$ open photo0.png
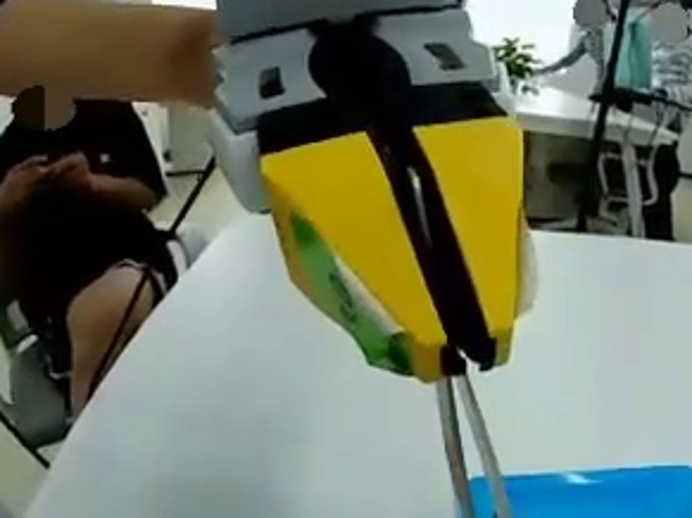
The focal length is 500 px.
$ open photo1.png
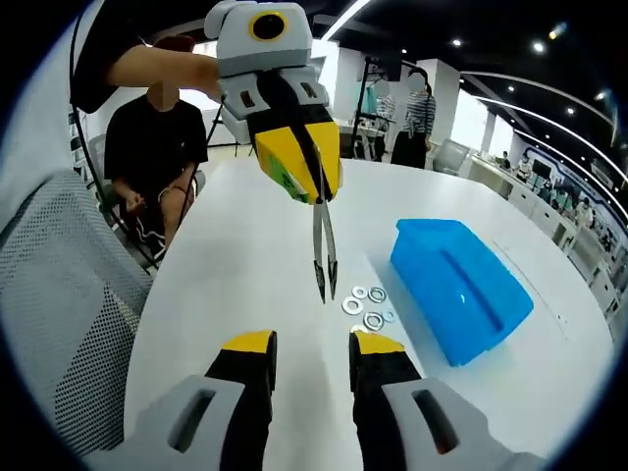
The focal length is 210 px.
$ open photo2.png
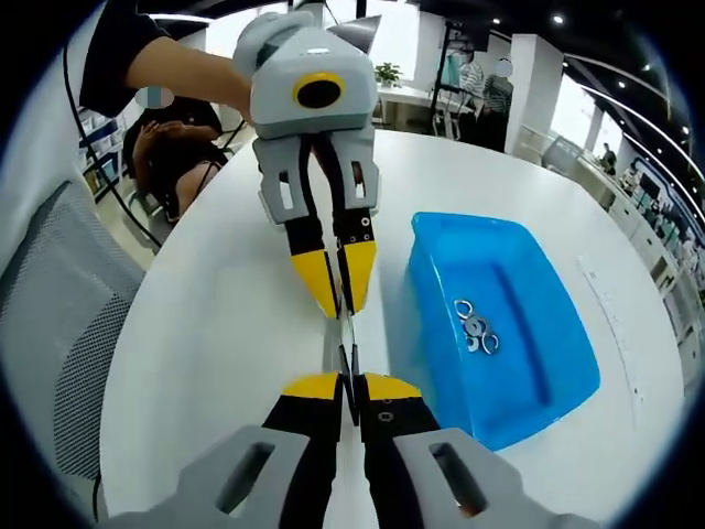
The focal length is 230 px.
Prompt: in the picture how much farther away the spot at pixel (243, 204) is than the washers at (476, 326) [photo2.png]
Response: My estimate is 10.3 cm.

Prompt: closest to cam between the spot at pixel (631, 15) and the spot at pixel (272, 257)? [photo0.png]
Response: Looks like the spot at pixel (272, 257).

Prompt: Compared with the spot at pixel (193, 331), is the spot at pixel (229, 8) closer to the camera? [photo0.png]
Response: Yes

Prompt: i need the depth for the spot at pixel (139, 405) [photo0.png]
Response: Around 33.8 cm.

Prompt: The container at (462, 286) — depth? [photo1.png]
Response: It's about 21.0 cm away.

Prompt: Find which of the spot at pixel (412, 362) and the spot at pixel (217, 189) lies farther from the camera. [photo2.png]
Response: The spot at pixel (217, 189), it's more distant.

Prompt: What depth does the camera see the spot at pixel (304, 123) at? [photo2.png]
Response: Somewhere near 11.8 cm.

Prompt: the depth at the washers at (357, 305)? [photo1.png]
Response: The camera is 18.4 cm from the washers at (357, 305).

